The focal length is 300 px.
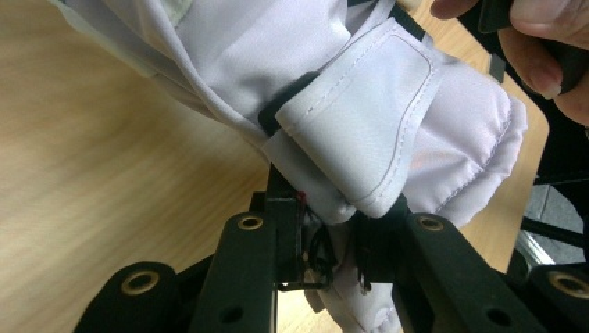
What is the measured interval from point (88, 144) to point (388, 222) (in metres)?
0.143

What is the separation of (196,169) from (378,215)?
115mm

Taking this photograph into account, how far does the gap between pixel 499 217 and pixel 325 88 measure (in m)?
0.254

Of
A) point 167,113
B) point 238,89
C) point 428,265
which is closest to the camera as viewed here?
point 428,265

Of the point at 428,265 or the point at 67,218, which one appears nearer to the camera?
the point at 428,265

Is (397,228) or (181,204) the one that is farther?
(181,204)

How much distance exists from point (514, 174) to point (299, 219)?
0.966 ft

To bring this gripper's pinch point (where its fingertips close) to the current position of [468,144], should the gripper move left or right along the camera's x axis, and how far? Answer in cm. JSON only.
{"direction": "right", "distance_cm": 4.5}

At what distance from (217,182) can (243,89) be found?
9.3 cm

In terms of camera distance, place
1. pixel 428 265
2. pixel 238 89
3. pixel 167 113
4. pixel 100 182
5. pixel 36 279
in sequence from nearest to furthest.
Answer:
pixel 428 265 < pixel 238 89 < pixel 36 279 < pixel 100 182 < pixel 167 113

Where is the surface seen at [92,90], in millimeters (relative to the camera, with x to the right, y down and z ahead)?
(-105, -40, 156)

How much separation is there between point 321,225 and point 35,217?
0.124 metres

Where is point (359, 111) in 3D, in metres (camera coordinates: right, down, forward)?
(0.016, -0.014, 0.076)

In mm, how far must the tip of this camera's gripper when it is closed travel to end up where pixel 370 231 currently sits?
37

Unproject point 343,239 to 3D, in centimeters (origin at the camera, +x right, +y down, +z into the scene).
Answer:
(1.4, 2.1, 8.7)

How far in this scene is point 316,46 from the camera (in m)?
0.081

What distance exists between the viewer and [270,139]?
82 mm

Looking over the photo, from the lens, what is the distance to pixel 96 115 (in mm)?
152

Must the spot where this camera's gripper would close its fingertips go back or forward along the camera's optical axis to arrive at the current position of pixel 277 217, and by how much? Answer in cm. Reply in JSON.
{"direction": "back", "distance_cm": 3.2}

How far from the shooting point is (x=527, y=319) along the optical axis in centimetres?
4.7

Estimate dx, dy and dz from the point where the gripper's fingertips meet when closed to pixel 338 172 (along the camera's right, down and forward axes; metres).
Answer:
(0.001, -0.006, -0.039)

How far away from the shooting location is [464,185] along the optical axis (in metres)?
0.092

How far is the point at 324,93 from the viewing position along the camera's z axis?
0.074 meters

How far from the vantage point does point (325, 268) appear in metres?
0.087

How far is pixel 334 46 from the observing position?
0.082m

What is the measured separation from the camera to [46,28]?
158 millimetres
